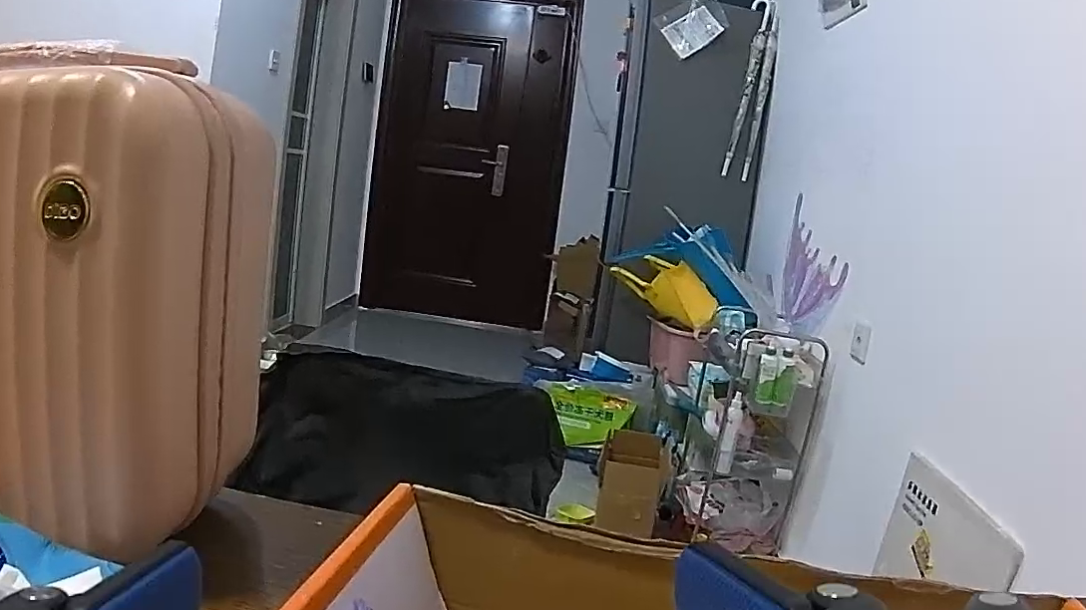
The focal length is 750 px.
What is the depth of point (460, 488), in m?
1.085
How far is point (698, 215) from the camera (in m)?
2.684
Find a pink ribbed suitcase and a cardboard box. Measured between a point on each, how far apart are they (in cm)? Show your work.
Pink ribbed suitcase: at (20, 268), depth ≈ 27.9 cm
Cardboard box: at (634, 465), depth ≈ 197.2 cm
Gap in the image plane ≈ 77.3 cm
Depth gap = 197.2 - 27.9 = 169.3 cm
Straight-line distance = sqrt(gap in the image plane^2 + depth gap^2) = sqrt(77.3^2 + 169.3^2) = 186.1 cm
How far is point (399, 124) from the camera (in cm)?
448.7
